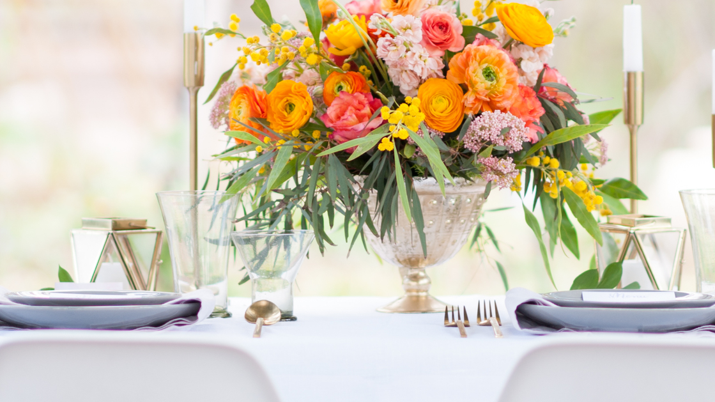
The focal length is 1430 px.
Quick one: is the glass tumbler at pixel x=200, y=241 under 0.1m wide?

Yep.

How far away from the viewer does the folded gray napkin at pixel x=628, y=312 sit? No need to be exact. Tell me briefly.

I'd say 1.6m.

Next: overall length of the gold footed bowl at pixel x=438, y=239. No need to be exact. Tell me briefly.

I'd say 0.2m.

